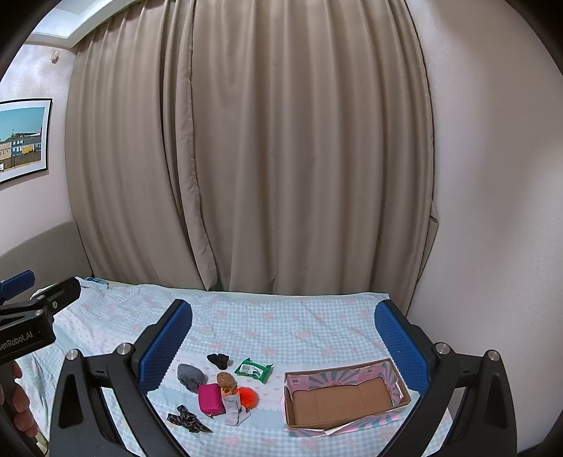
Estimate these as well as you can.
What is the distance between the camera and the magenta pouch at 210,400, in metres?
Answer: 0.463 m or so.
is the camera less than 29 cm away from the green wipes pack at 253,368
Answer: no
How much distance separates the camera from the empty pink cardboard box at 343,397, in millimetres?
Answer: Looks like 494 mm.
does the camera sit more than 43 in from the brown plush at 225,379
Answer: no
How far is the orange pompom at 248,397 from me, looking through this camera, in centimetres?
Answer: Roughly 48.8 cm.
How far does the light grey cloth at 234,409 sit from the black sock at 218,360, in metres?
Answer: My estimate is 0.192 m.
